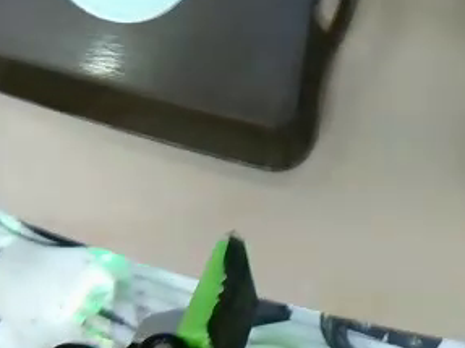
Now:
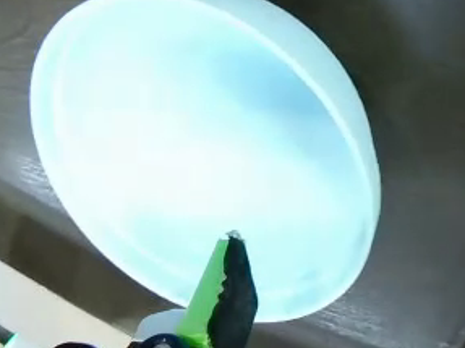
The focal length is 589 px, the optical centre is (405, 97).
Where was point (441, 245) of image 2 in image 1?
out of view
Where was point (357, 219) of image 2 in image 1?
out of view
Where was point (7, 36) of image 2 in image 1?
out of view
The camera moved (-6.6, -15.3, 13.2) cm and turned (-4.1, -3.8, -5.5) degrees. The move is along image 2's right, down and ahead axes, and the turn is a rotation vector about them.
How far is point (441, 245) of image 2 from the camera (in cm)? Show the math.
Same point in image 1: out of view, so can't triangulate
Depth ≈ 22.0 cm
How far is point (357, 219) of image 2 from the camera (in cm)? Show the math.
Same point in image 1: out of view, so can't triangulate
Depth ≈ 15.2 cm
